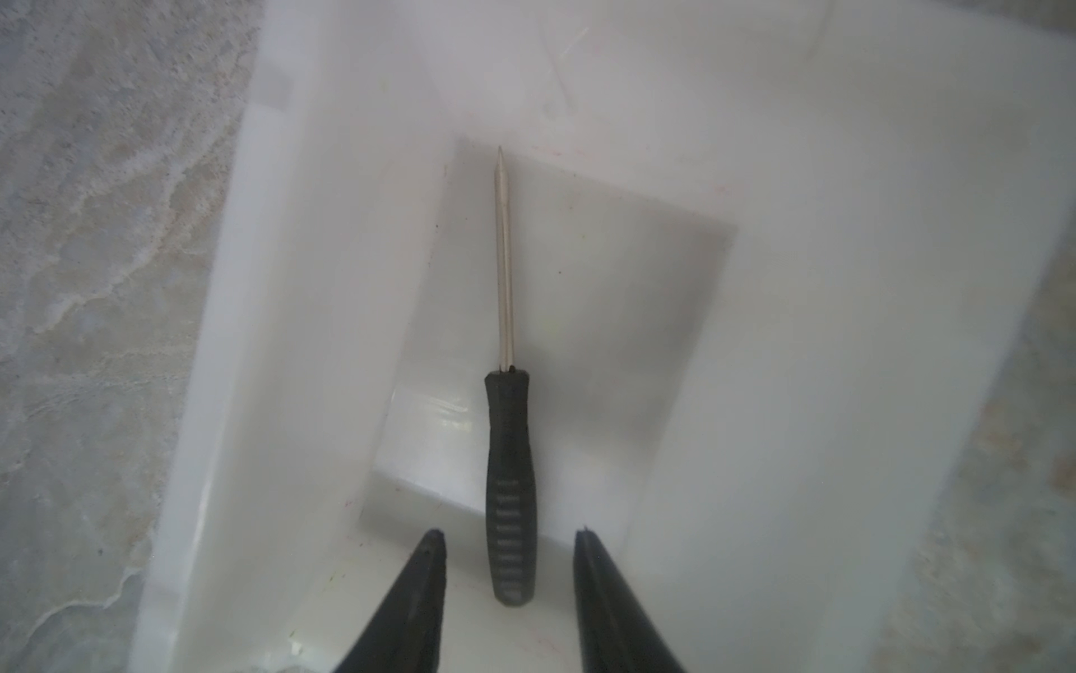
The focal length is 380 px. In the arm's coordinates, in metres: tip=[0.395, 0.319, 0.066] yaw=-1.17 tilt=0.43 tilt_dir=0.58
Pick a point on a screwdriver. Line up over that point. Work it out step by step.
Screwdriver: at (509, 466)
Going straight down, the gripper lands at: (537, 481)
Error right in the picture ≈ -0.011 m
Error up in the picture ≈ 0.006 m
Picture right, in the arm's axes = (cos(yaw), sin(yaw)) = (cos(-1.17), sin(-1.17)) = (0.390, -0.921)
Picture up, in the arm's axes = (-sin(yaw), cos(yaw)) = (0.921, 0.390)
Move = error right × picture right + error up × picture up = -0.011 × (0.390, -0.921) + 0.006 × (0.921, 0.390) = (0.001, 0.012) m
Goal = tip + move = (0.395, 0.319) + (0.001, 0.012) = (0.396, 0.331) m
Distance to move = √(0.001² + 0.012²) = 0.012 m
Lined up before moving (within 0.02 m)? 0.012 < 0.02, so yes
